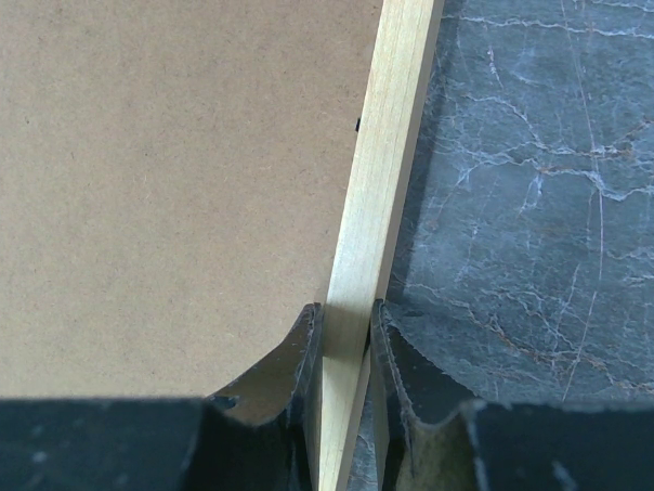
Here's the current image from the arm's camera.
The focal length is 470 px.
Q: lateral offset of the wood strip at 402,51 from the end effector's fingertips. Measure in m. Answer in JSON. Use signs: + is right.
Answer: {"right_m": 0.016}
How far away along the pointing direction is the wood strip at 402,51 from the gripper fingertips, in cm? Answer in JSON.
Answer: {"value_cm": 5.4}
